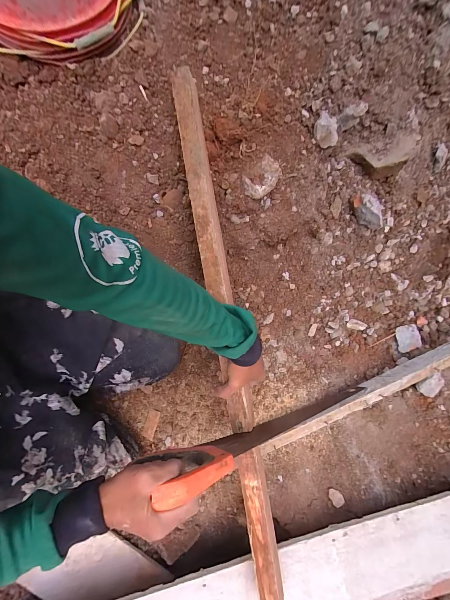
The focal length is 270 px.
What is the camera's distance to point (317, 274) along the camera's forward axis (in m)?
0.721

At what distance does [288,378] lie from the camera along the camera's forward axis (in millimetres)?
667

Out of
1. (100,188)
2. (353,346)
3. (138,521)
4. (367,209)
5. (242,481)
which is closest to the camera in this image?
(138,521)

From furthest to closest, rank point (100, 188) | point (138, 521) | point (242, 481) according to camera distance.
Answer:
point (100, 188)
point (242, 481)
point (138, 521)

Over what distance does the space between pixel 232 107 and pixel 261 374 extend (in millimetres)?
530

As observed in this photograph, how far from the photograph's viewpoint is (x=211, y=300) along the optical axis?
369 millimetres

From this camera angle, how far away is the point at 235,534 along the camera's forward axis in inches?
23.96

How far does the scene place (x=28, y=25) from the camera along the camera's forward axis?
486mm

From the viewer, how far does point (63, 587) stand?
1.728 ft

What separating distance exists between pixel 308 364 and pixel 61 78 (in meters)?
0.817

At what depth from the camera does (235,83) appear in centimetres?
57.5

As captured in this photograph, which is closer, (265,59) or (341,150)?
(265,59)

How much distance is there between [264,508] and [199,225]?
519 millimetres

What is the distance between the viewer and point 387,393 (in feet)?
2.009

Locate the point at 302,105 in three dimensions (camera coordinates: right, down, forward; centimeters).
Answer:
(15.6, -38.9, 58.2)

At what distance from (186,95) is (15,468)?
26.96 inches

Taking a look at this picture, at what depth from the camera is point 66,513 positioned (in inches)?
10.48

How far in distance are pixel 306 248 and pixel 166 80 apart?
474 millimetres

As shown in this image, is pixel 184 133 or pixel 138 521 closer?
pixel 138 521

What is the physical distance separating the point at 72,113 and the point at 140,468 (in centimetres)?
65.7

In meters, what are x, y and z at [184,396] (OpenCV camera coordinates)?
(-0.097, 0.233, 0.615)

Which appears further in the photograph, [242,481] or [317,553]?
[317,553]

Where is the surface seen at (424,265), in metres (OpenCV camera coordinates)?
(0.533, -0.085, 0.750)
